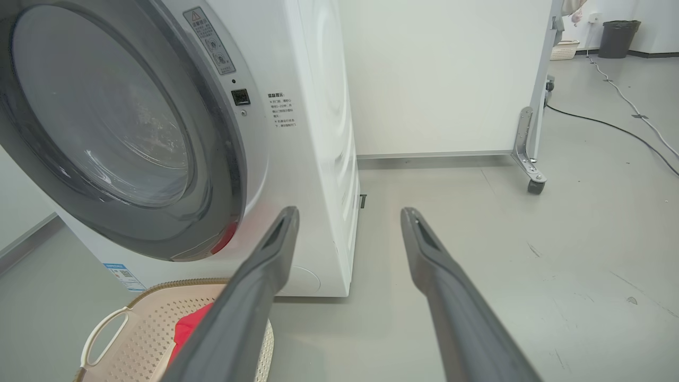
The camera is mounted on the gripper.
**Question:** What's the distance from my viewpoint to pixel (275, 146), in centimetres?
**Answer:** Depth: 36.3 centimetres.

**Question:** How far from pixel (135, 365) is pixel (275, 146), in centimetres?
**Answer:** Roughly 48.1 centimetres.

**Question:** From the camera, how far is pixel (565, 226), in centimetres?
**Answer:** Pixel (565, 226) sits about 67.3 centimetres away.

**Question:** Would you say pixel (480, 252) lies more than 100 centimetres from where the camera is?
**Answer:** No.

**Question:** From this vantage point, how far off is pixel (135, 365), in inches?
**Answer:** 17.9 inches.

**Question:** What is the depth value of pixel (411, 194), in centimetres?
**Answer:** Pixel (411, 194) sits about 88.3 centimetres away.

